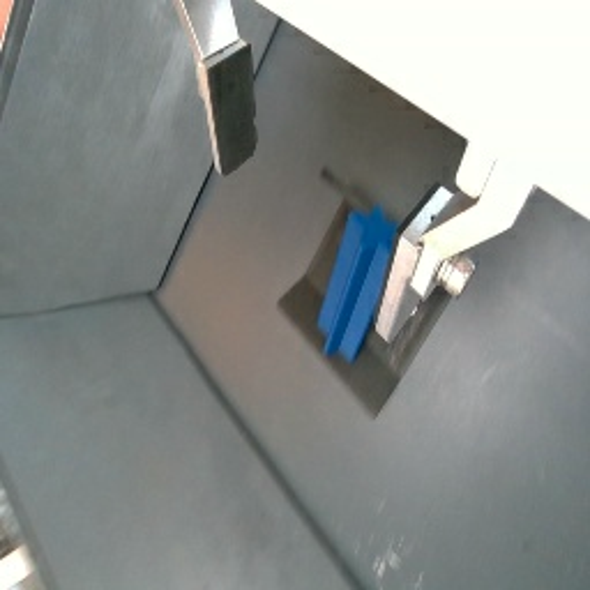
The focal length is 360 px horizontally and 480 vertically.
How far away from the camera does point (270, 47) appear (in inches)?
15.39

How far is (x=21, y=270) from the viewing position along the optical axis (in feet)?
1.391

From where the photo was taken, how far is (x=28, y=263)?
0.423 m

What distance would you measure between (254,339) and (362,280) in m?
0.165

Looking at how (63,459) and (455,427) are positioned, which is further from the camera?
(63,459)

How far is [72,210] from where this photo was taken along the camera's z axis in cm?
41.1

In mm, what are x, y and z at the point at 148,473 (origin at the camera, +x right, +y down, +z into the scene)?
(-145, 139, 371)

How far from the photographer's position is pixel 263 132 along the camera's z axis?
1.293ft

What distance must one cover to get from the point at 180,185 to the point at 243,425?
0.723ft

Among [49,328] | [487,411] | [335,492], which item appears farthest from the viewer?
[49,328]

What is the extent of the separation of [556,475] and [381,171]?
237 millimetres

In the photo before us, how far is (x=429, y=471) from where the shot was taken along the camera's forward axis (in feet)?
1.050

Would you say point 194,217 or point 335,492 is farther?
point 194,217

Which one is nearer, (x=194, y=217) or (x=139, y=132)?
(x=139, y=132)

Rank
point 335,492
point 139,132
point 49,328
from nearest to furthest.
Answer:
point 335,492 → point 139,132 → point 49,328

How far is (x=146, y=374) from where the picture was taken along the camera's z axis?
418 mm

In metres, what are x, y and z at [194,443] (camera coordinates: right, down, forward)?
(-0.101, 0.121, 0.388)

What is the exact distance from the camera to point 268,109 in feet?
1.285

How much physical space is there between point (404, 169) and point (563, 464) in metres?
0.221

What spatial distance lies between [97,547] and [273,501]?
17.0 cm

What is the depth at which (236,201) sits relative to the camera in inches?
16.16

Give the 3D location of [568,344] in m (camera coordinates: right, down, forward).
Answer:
(0.217, 0.029, 0.276)

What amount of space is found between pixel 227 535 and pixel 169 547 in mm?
55
